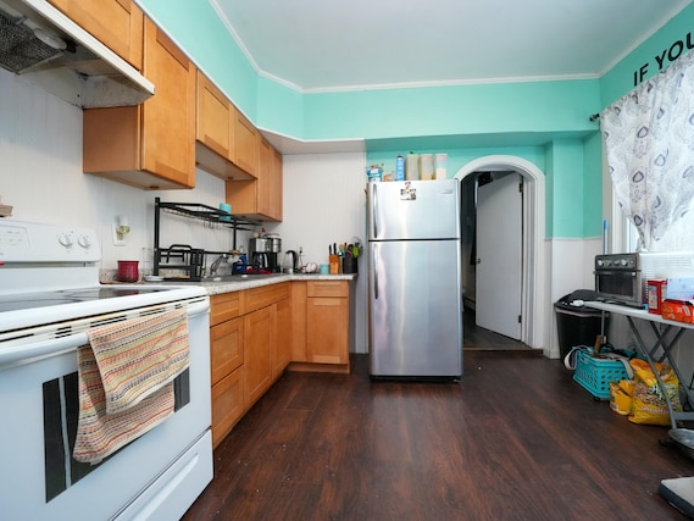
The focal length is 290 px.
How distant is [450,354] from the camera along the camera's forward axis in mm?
2265

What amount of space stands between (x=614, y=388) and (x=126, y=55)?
3.29 m

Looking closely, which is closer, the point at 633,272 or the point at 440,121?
the point at 633,272

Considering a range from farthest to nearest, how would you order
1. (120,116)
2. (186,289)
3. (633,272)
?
1. (633,272)
2. (120,116)
3. (186,289)

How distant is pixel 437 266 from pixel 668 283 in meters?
1.29

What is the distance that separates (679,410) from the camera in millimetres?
1643

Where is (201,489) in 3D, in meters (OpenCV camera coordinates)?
(-0.59, 0.94, 1.21)

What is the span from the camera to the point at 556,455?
140cm

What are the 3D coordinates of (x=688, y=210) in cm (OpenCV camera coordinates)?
(212, -31, 169)

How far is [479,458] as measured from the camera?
55.0 inches

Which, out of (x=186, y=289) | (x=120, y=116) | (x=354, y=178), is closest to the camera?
(x=186, y=289)

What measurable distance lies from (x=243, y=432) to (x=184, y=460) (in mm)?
613

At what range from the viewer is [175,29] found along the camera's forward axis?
1.59 meters

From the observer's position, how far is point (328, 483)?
1.27 meters

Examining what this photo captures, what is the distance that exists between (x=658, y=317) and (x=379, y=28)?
2.51 m

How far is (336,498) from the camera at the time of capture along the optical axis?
119 centimetres

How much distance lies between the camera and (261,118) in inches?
101

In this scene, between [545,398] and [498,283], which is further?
[498,283]

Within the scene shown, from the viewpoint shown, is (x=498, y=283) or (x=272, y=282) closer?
(x=272, y=282)

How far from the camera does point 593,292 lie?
2476mm

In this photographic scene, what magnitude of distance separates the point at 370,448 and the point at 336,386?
784mm

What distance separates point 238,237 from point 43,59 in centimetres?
177

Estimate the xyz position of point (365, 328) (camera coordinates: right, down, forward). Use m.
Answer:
(0.21, 0.73, 3.05)
